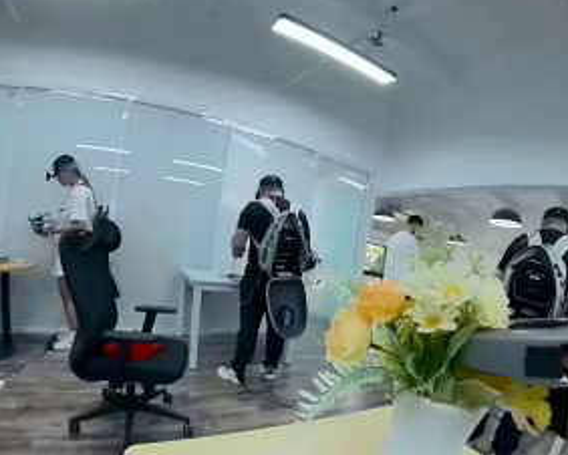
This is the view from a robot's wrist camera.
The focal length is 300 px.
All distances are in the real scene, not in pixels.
### How far apart, point to point, are point x=200, y=383 and point x=293, y=447? Roughly is fine.
The segment joining point x=200, y=383 and point x=293, y=447 has a length of 2.1 m.

### Depth to point x=182, y=236, please. Roughly is fine.
The estimated depth of point x=182, y=236 from the camera is 3.5 m.

### What is the distance between the camera and point x=564, y=123? Roughly is fine.
The estimated depth of point x=564, y=123 from the camera is 2.5 m.

### What is the distance between point x=226, y=371 and point x=218, y=79, measured point to point? Roughly is fine.
The straight-line distance between point x=226, y=371 and point x=218, y=79 is 3.3 m.

### Which is nearer to the camera, would you say: point x=200, y=383 or point x=206, y=184?
Of point x=200, y=383 and point x=206, y=184, the camera is closer to point x=200, y=383.

### distance from camera to point x=218, y=79? Roughly is fine.
By my estimate, point x=218, y=79 is 3.8 m from the camera.

### depth check: point x=226, y=371 beyond point x=293, y=447?
Yes.

